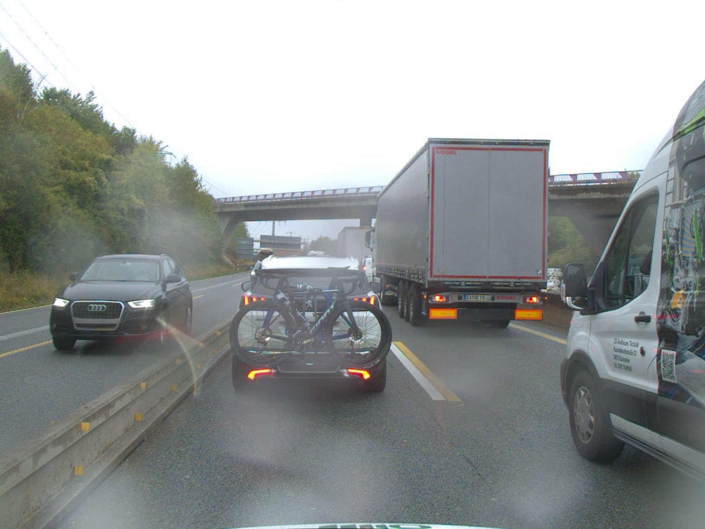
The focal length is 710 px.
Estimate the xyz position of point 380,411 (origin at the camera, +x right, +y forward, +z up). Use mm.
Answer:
(277, 7143, -1399)

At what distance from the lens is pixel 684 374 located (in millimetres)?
4295

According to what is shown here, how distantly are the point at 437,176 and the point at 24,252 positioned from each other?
22.4 meters

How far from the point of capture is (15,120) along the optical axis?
35.2 meters

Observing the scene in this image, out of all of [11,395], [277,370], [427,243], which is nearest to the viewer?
[277,370]

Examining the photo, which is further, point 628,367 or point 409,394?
point 409,394

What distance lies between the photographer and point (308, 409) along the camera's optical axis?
7.01 metres

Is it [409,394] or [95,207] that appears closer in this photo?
[409,394]

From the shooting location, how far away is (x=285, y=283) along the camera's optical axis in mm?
7362

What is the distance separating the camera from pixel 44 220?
33813mm

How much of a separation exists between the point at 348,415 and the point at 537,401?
2.34 m

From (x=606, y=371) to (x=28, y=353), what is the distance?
918 cm

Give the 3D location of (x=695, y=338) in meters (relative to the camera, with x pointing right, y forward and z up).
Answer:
(1.98, 4.16, -0.41)

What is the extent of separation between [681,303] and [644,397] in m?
0.63

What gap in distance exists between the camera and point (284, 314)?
23.4 feet

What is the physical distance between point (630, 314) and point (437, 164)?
9.87 m

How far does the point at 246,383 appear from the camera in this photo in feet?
23.1

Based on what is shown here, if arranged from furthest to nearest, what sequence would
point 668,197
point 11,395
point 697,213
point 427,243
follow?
point 427,243 > point 11,395 > point 668,197 > point 697,213

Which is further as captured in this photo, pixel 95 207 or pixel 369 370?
pixel 95 207

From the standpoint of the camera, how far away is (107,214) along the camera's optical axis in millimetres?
41410

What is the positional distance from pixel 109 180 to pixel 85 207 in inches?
236

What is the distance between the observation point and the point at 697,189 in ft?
13.9

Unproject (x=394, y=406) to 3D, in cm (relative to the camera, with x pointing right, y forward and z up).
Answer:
(42, 710, -134)
